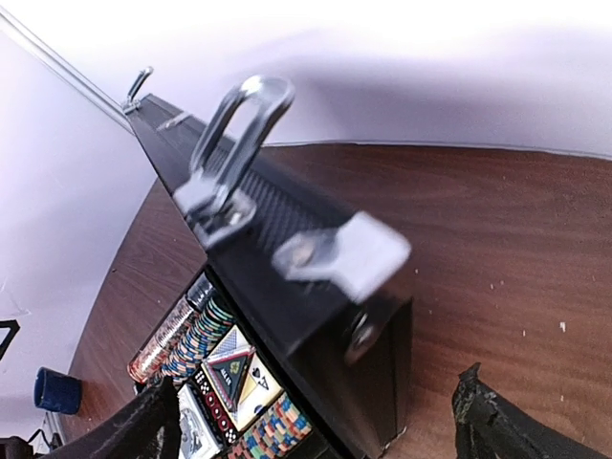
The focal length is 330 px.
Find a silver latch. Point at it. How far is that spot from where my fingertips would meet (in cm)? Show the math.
Where the fingertips would meet: at (315, 401), depth ≈ 9.2 cm
Silver latch: at (215, 207), depth ≈ 7.6 cm
Ahead = object depth - fingertip depth = 7.6 - 9.2 = -1.6 cm
Right of the fingertips ≈ -2.5 cm
Down from the fingertips ≈ -5.9 cm
Distance = sqrt(ahead^2 + right^2 + down^2) = sqrt((-1.6)^2 + (-2.5)^2 + (-5.9)^2) = 6.6 cm
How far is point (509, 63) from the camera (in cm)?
20.5
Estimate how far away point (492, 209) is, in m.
0.260
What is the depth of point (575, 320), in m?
0.180
